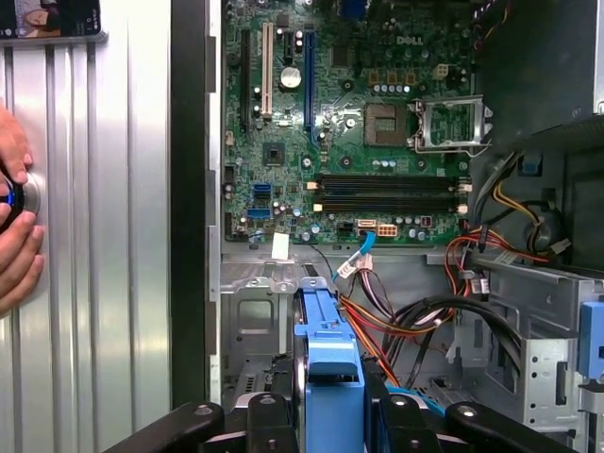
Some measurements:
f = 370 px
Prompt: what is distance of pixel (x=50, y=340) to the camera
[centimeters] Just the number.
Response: 38.0

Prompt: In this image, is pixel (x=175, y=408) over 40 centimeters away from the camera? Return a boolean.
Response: false

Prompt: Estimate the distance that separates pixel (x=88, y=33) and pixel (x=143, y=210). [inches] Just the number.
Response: 7.0

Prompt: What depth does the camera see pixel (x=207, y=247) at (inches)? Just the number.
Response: 8.4

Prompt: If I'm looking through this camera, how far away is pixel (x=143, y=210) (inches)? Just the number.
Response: 14.9

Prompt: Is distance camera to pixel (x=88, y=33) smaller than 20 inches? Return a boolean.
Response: true

